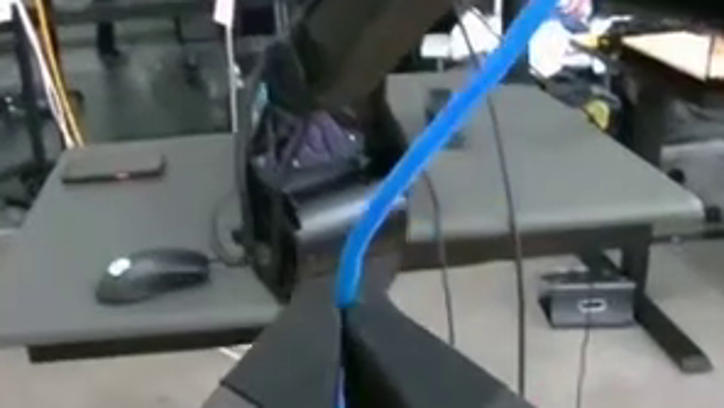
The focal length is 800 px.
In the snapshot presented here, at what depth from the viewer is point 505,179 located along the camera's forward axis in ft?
3.04

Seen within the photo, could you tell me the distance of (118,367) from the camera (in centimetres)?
227.5

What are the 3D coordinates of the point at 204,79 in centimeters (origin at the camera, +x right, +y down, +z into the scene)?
(-71.0, -55.9, 346.3)

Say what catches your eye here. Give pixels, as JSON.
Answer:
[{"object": "blue cord", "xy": [343, 284]}]

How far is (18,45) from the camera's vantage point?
293.6cm

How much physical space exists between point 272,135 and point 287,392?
0.33 metres

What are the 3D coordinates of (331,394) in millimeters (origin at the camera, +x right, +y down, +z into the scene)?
(-3, 18, 75)

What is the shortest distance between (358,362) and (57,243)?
97.3 centimetres

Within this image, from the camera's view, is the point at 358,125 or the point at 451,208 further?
the point at 451,208

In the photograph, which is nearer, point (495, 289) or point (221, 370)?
point (221, 370)

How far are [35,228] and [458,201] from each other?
0.56 metres

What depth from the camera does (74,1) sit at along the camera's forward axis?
128.36 inches

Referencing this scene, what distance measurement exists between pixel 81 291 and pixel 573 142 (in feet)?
2.08

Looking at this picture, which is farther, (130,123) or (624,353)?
(130,123)

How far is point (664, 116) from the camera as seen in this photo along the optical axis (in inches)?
95.09

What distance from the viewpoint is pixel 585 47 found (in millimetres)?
2730

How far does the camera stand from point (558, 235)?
85.3 cm

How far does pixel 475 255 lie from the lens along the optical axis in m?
0.84
